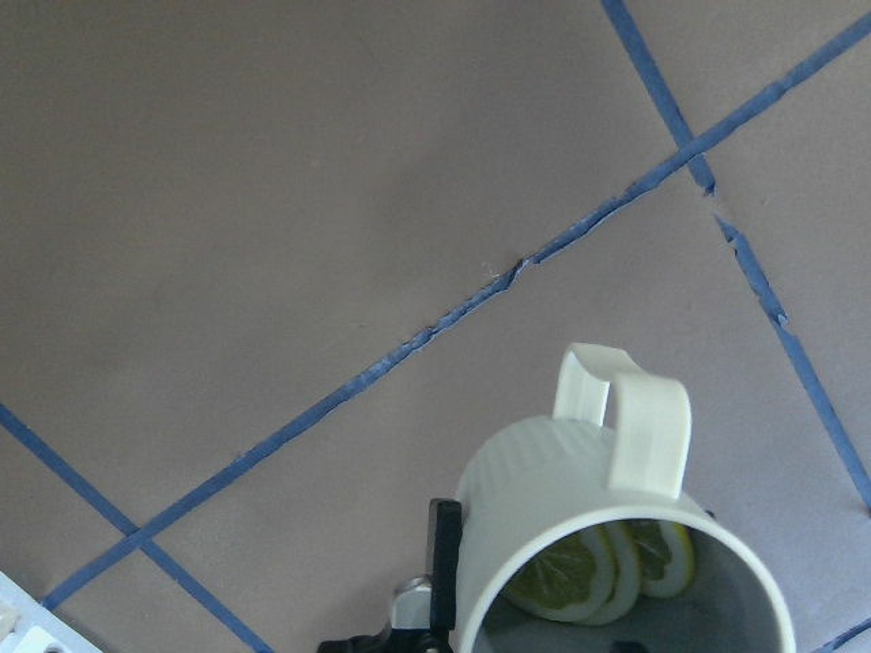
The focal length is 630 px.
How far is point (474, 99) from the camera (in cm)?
32.9
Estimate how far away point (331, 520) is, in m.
0.40
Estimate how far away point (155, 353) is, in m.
0.35
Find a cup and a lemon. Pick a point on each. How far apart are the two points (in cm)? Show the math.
Cup: pixel (551, 476), depth ~ 17.1 cm
Lemon: pixel (564, 584), depth ~ 18.9 cm
Difference across the image ~ 3.7 cm
Depth difference = 18.9 - 17.1 = 1.8 cm
Total distance = sqrt(difference across the image**2 + depth difference**2) = sqrt(3.7**2 + 1.8**2) = 4.1 cm
